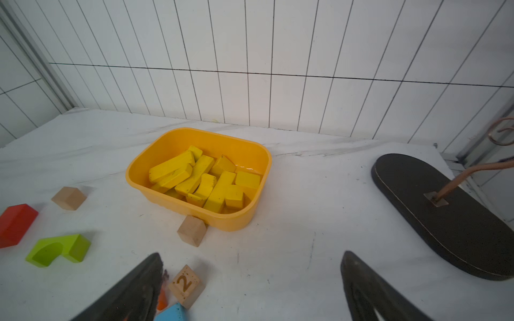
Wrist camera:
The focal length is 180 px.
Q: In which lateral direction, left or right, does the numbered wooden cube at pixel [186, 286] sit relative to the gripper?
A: left
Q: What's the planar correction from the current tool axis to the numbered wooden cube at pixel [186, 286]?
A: left by 3.1 in; down by 5.6 in
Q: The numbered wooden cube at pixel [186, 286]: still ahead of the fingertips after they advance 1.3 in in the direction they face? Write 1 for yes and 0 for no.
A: 1
